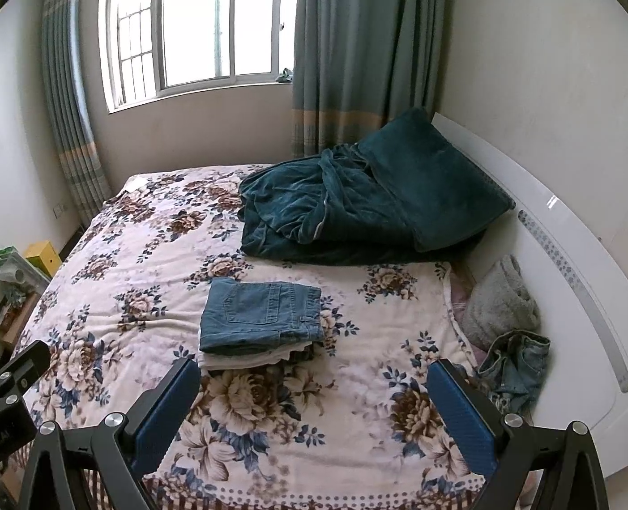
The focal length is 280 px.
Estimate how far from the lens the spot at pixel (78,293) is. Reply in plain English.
791 mm, roughly.
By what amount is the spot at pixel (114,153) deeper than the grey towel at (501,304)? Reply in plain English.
The gap is 942 mm.
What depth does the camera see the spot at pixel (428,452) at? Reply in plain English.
Approximately 496 mm.
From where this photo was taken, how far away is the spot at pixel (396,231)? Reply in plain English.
Around 948 mm.
